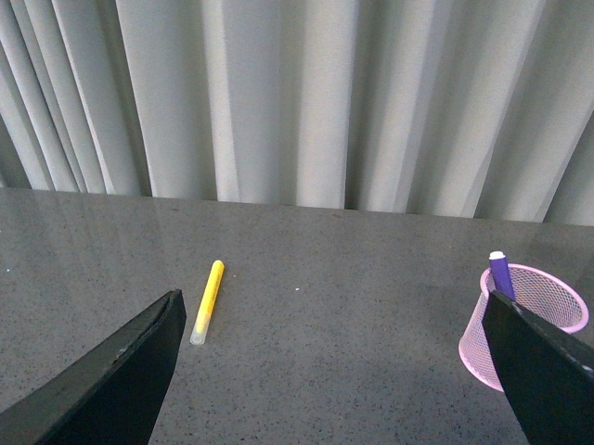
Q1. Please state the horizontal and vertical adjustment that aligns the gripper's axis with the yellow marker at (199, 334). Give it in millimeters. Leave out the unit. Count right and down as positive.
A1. [-115, +232]

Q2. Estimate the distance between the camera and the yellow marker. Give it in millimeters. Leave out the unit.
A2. 403

